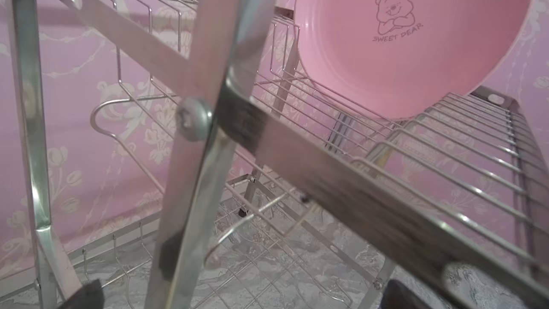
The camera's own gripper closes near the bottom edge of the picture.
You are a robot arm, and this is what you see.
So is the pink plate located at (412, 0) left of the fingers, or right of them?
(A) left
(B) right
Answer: B
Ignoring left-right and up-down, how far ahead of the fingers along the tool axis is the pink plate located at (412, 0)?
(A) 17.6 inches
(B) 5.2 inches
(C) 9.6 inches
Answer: C
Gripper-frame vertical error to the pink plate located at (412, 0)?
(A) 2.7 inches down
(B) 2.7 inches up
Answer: B
